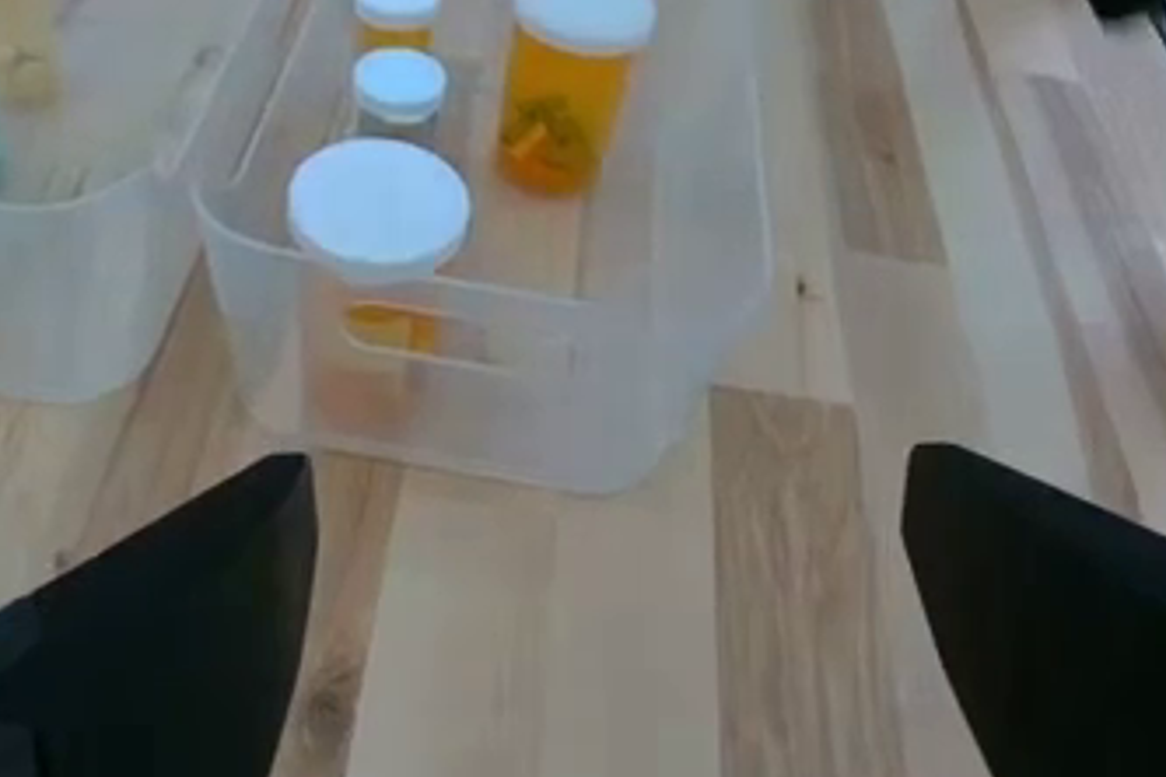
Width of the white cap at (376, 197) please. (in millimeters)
44 mm
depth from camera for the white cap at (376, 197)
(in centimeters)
28.0 cm
